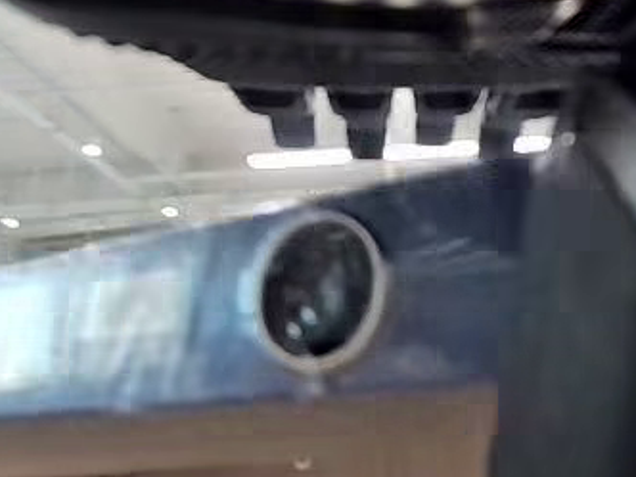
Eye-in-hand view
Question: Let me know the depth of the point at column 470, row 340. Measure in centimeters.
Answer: 10.0

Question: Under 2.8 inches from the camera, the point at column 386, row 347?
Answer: No

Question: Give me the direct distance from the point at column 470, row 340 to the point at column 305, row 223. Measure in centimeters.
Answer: 4.0

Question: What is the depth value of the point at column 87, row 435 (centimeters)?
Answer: 16.7

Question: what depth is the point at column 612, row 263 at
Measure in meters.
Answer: 0.050

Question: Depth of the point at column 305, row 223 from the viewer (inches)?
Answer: 4.7

